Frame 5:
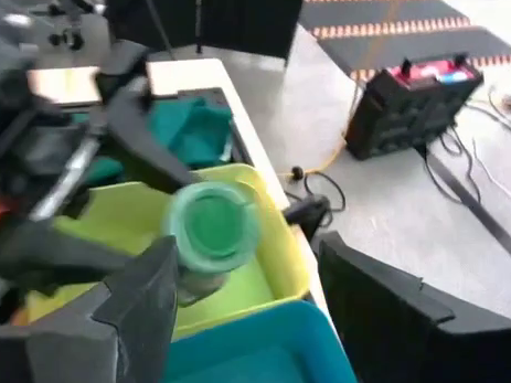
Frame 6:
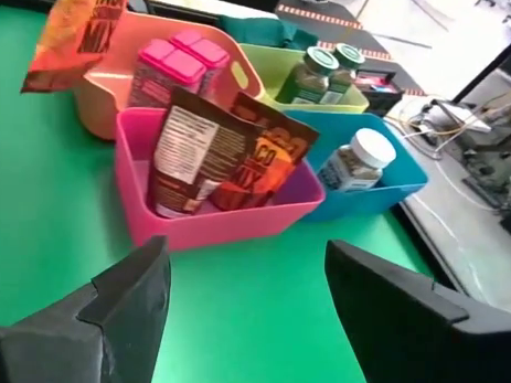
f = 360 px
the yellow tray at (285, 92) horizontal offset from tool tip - right by 0.08 m
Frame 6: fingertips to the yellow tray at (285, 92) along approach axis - 0.41 m
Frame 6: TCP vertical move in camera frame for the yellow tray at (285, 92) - up
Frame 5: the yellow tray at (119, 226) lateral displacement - left by 0.10 m
